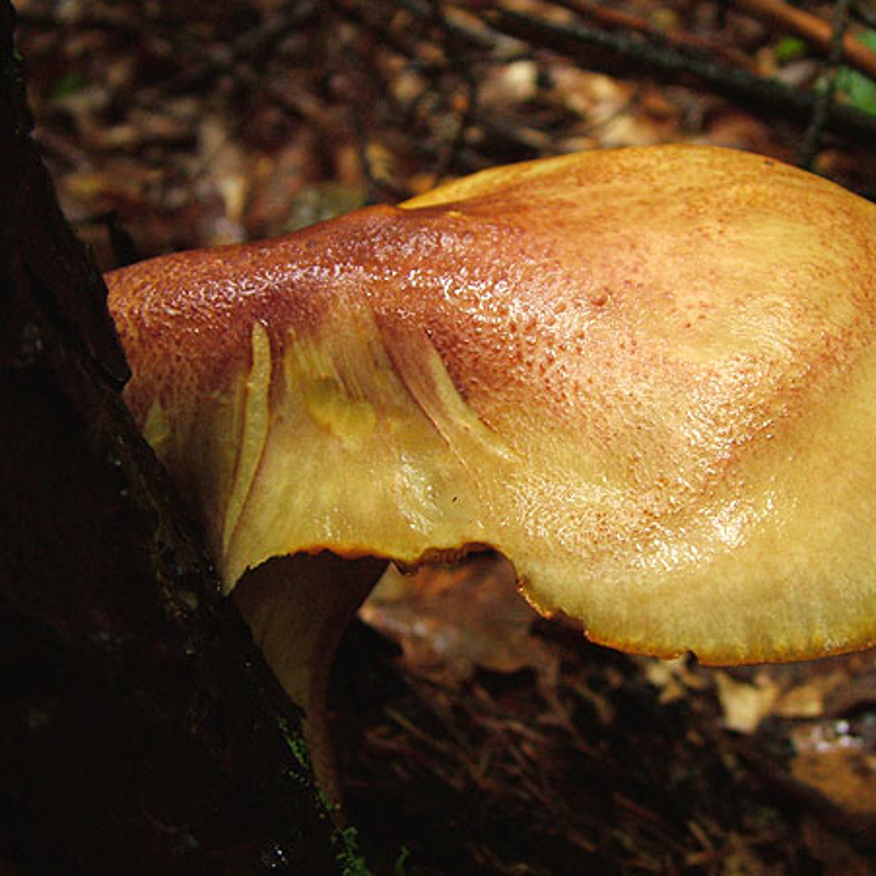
Taking depth into account, what's the distance between the mushroom at (589, 410) and the mushroom stem at (307, 636) (cm)? Best guess: 4.6 centimetres.
Depth comparison between the mushroom at (589, 410) and the mushroom stem at (307, 636): which is farther? The mushroom stem is further.
